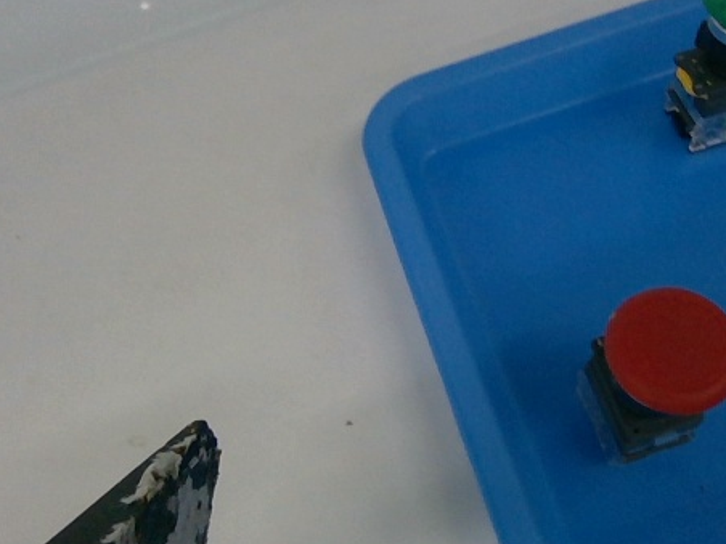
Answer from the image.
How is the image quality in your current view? The image is slightly soft and grainy, but the main objects are still clear.
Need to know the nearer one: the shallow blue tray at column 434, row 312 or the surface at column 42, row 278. The shallow blue tray at column 434, row 312 is nearer.
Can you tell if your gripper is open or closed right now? Can't tell; only one tip is visible
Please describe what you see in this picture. A blue tray holding a red push button and a partly visible green-topped part sits on a pale surface, with a dark, worn gripper tip at the lower left.
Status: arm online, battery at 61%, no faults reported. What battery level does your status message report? 61%
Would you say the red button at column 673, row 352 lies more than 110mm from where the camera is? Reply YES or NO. YES
